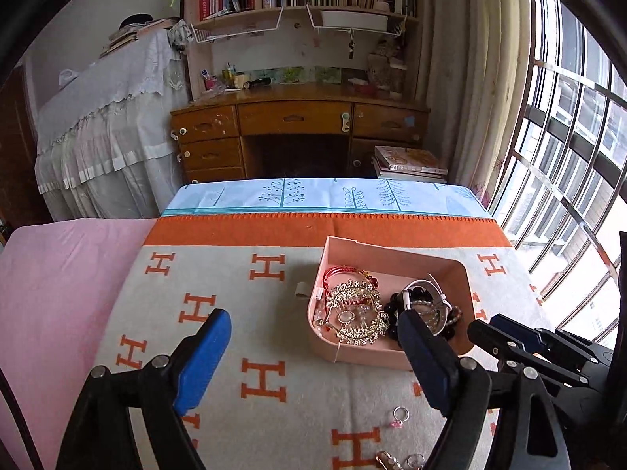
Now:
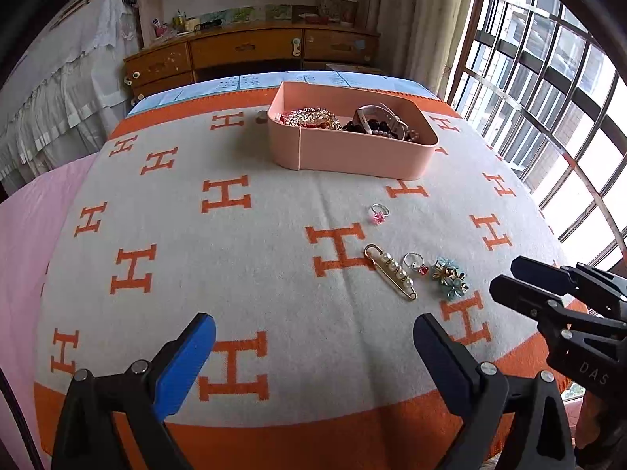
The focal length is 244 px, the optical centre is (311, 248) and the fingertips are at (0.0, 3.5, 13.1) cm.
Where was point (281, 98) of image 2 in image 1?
[325, 264]
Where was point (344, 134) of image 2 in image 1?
[380, 352]
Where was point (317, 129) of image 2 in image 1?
[355, 345]
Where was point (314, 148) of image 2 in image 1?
[351, 353]
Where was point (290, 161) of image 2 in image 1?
[326, 355]
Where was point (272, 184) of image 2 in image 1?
[307, 379]
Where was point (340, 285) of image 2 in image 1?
out of view
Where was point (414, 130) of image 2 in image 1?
[457, 306]
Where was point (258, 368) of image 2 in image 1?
out of view
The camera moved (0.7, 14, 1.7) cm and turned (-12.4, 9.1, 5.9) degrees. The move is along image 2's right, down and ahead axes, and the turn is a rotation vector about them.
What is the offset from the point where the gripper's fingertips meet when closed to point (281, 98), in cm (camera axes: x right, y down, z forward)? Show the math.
Same point in image 1: (325, 264)
Lens distortion: too large to triangulate
Depth: about 26.2 cm
Right of the camera: about -3.8 cm
Down from the camera: about -18.8 cm
Offset = (right, down, depth) - fingertips = (-3.8, -18.8, 26.2) - (0.0, 3.5, 13.1) = (-3.8, -22.3, 13.1) cm
Is that point where the fingertips would close? no
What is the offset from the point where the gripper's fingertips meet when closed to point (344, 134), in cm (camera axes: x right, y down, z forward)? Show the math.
Same point in image 1: (380, 352)
Lens distortion: too large to triangulate
Depth: about 19.4 cm
Right of the camera: about 2.9 cm
Down from the camera: about -9.9 cm
Offset = (right, down, depth) - fingertips = (2.9, -9.9, 19.4) - (0.0, 3.5, 13.1) = (2.9, -13.4, 6.3) cm
Is that point where the fingertips would close? no
